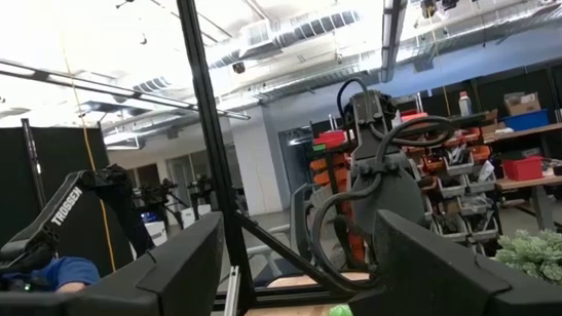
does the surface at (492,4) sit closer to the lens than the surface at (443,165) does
No
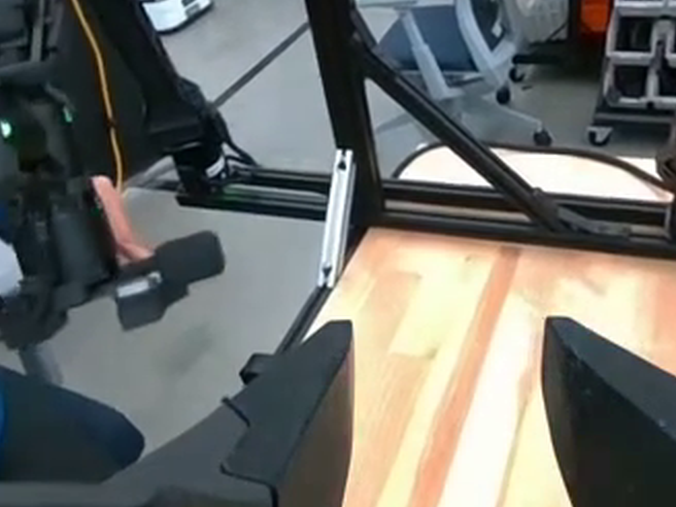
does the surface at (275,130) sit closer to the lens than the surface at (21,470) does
No
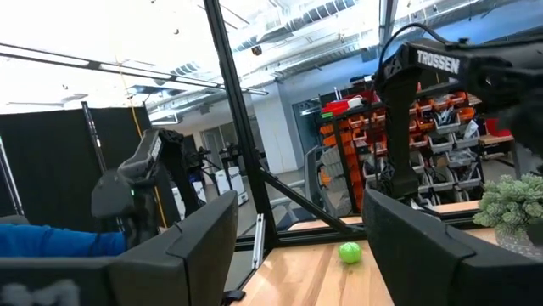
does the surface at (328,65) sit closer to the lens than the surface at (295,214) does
No
